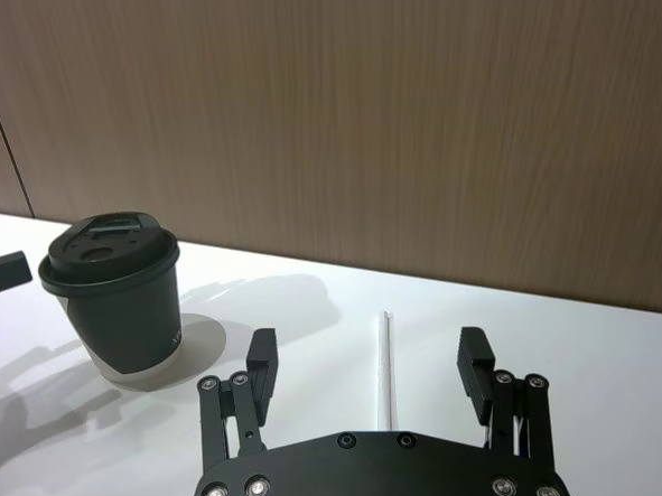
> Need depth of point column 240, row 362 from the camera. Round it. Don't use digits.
thirty-five centimetres
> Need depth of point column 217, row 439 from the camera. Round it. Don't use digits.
thirteen centimetres
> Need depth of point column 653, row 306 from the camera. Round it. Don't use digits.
thirty-nine centimetres
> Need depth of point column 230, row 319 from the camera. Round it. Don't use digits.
forty centimetres
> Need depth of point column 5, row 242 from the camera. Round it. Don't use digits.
fifty-five centimetres
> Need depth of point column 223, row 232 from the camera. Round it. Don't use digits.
fifty-two centimetres
